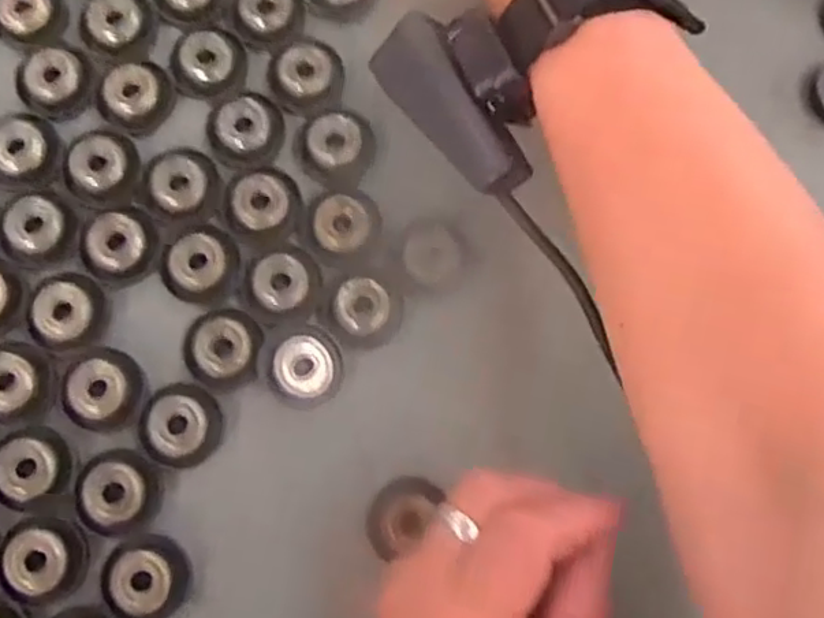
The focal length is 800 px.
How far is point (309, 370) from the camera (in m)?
0.305
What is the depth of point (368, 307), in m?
0.310
